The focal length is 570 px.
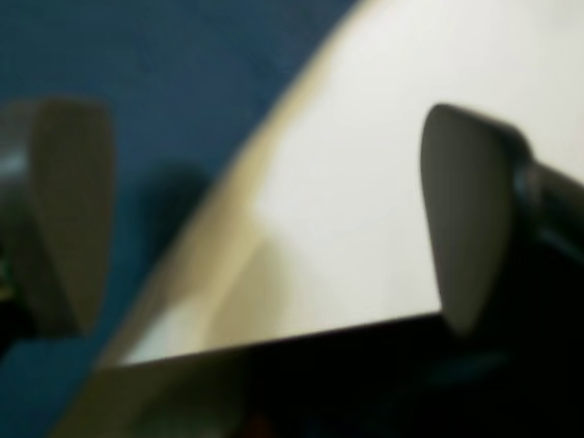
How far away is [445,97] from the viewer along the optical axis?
176 mm

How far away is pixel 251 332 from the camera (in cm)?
16.8

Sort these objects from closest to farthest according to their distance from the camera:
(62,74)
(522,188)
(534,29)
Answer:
(522,188), (62,74), (534,29)

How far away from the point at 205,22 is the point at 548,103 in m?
0.117

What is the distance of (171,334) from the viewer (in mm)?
159

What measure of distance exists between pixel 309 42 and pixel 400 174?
0.162 ft

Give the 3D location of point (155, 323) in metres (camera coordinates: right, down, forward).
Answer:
(-0.038, 0.028, 0.157)

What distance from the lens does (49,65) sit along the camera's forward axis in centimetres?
13.3

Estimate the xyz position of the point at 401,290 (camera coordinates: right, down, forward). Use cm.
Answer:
(3.4, 2.2, 18.3)

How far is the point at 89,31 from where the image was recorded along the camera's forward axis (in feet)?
0.442

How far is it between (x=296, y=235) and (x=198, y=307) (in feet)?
0.113

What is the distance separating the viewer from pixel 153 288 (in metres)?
0.155

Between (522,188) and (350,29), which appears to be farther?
(350,29)

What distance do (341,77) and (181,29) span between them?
0.048 m

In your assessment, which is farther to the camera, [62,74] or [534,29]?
[534,29]

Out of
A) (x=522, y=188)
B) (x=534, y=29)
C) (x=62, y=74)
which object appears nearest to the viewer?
(x=522, y=188)

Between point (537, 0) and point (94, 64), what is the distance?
13.9cm

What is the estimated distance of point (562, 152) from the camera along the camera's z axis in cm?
19.6

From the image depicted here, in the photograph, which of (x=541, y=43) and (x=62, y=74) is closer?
(x=62, y=74)

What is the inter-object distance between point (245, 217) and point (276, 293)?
25 millimetres

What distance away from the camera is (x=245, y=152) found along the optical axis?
15.6cm

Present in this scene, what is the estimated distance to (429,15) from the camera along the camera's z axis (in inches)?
6.65

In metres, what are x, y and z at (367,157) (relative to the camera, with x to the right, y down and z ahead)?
(0.022, -0.019, 0.170)
